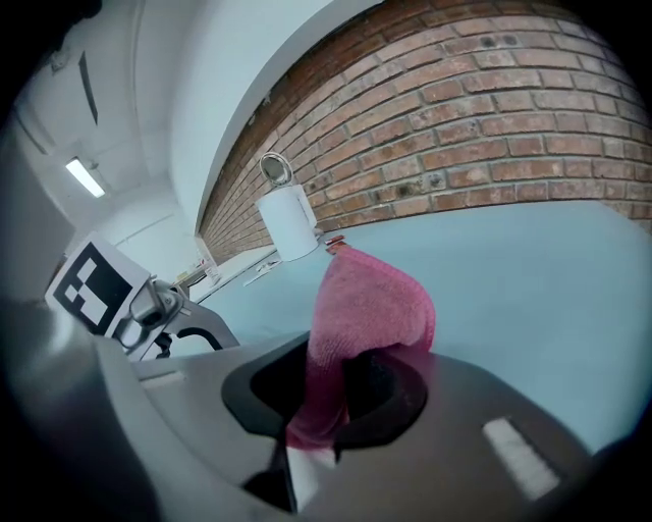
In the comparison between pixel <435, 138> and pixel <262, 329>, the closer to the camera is pixel <262, 329>.
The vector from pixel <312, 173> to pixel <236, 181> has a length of seventy centimetres.
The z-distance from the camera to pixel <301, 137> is fifty centimetres.
